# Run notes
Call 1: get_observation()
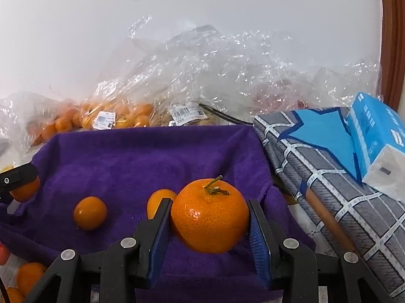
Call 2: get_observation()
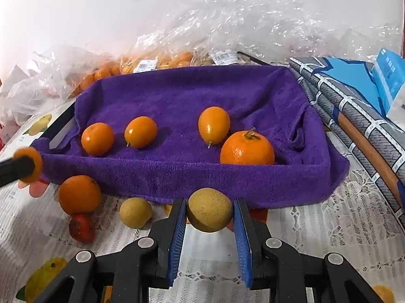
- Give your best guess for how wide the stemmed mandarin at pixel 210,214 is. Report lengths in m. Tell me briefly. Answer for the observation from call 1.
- The stemmed mandarin at pixel 210,214 is roughly 0.04 meters across.
